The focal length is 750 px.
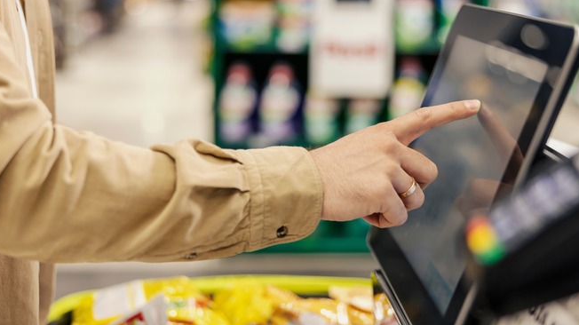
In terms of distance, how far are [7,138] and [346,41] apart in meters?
3.11

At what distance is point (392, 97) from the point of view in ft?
13.3

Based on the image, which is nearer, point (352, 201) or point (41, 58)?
point (352, 201)

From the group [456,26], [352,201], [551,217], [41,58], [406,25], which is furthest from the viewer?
[406,25]

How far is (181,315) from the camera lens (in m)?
1.45

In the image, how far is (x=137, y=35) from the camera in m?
16.3

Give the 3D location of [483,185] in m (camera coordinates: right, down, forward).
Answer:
(0.24, 0.03, 0.91)

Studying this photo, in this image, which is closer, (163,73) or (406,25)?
(406,25)

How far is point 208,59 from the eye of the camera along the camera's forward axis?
8.24m

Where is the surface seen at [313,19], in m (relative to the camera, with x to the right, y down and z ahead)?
(0.12, -0.75, 3.91)

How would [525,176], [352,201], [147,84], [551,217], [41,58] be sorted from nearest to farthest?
[551,217], [525,176], [352,201], [41,58], [147,84]

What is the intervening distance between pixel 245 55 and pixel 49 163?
3.42 m

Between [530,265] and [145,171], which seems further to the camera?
[145,171]

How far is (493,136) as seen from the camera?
91cm

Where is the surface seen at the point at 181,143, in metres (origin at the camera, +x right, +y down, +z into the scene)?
(-0.14, -0.02, 0.97)

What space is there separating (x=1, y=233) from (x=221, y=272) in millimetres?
3073

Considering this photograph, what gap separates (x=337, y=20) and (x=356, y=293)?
2405mm

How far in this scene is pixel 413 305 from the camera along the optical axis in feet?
3.29

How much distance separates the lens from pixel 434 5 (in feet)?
13.4

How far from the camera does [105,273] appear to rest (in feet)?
12.9

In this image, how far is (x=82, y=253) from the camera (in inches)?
36.0

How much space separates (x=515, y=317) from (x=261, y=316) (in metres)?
0.68

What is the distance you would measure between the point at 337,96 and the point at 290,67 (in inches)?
16.3
